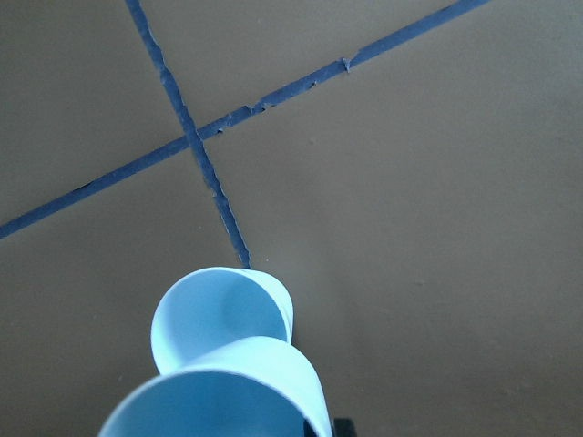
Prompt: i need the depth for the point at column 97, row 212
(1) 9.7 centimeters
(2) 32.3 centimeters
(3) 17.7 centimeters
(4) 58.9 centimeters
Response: 2

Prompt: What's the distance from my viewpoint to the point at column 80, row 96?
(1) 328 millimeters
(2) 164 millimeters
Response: 1

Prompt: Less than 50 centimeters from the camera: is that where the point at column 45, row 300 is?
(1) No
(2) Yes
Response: 2

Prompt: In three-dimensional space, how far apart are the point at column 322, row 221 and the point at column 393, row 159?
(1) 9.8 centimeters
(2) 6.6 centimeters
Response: 2

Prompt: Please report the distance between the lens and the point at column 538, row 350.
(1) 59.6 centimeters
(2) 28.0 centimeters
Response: 2

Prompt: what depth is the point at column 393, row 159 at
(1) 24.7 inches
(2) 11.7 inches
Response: 2

